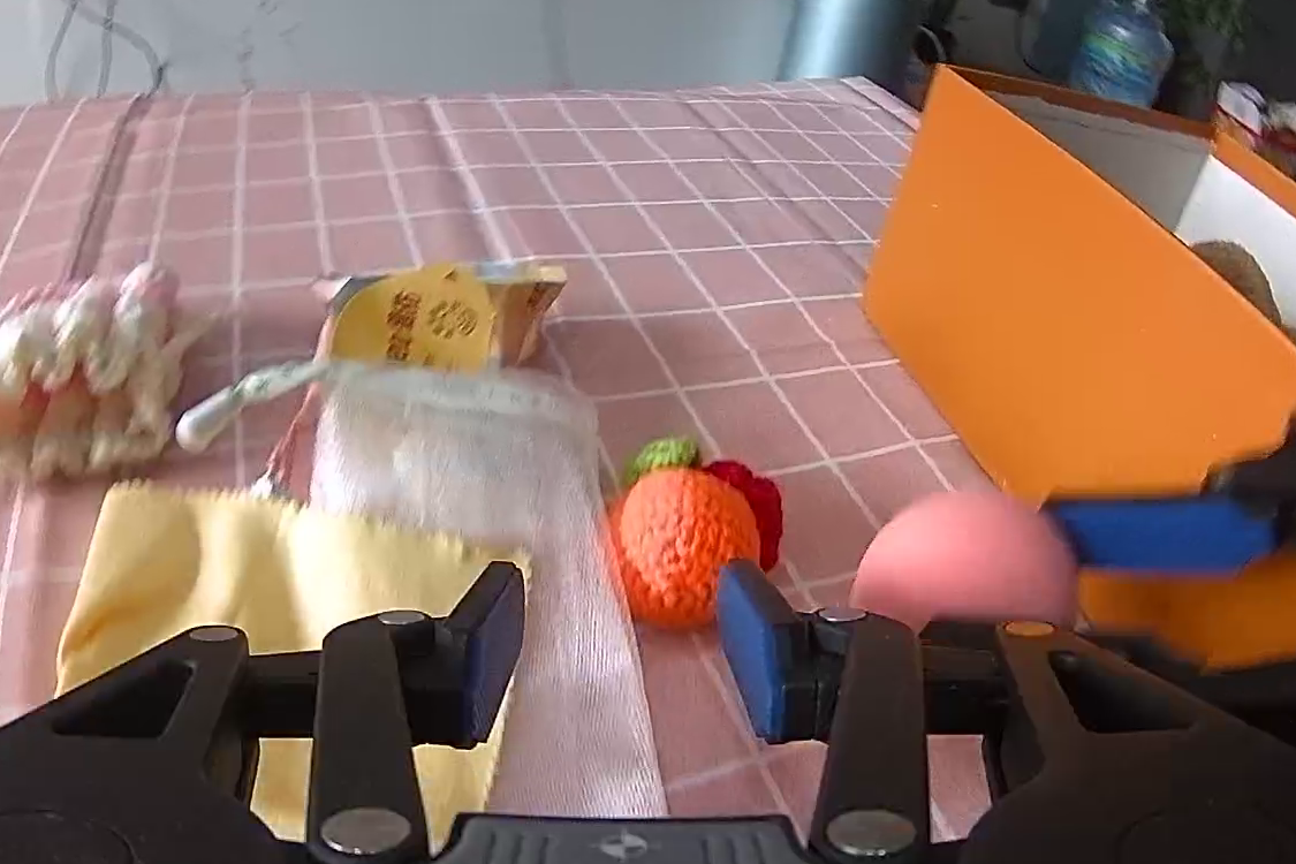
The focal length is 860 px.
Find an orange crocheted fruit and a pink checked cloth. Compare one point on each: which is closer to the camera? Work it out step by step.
Orange crocheted fruit: pixel (677, 524), depth ≈ 20.8 cm
Pink checked cloth: pixel (722, 191), depth ≈ 44.1 cm
Compare the depths: 20.8 < 44.1
Closer: orange crocheted fruit
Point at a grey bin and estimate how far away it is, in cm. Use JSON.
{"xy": [857, 9], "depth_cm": 138.7}
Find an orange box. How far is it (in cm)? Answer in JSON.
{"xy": [1036, 286], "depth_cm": 25.9}
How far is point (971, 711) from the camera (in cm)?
8.4
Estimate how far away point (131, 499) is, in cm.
20.7
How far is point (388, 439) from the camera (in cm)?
20.8
